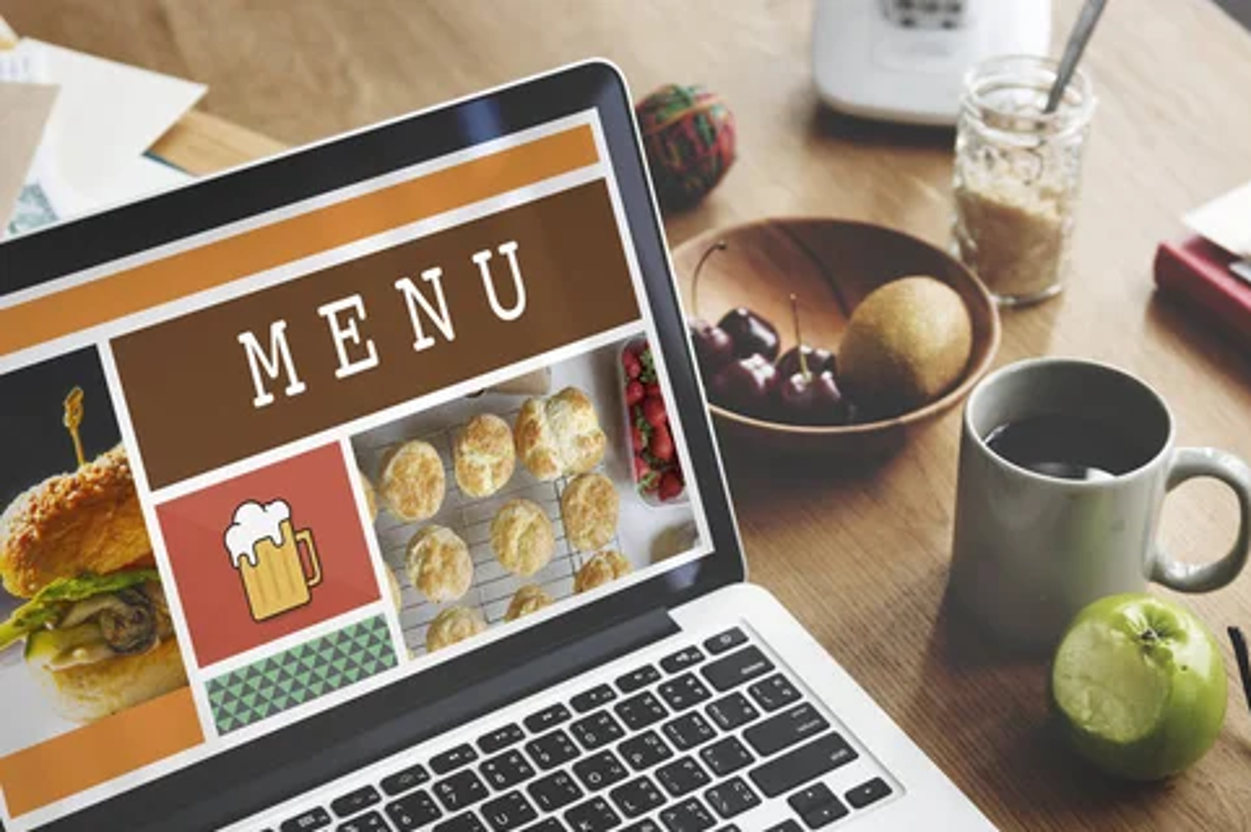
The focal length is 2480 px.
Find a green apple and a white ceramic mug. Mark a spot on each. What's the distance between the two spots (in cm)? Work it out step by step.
Green apple: at (1140, 687), depth ≈ 94.6 cm
White ceramic mug: at (1075, 518), depth ≈ 97.4 cm
Offset across the image ≈ 6.8 cm
Depth offset = 97.4 − 94.6 = 2.8 cm
Distance = √(offset across the image² + depth offset²) = √(6.8² + 2.8²) = 7.4 cm
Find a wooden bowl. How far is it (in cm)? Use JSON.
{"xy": [828, 310], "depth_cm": 116.7}
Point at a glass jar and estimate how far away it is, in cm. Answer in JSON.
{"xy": [1018, 175], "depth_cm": 118.7}
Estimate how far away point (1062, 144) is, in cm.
117.2
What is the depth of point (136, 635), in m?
0.923
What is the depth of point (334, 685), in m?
0.951
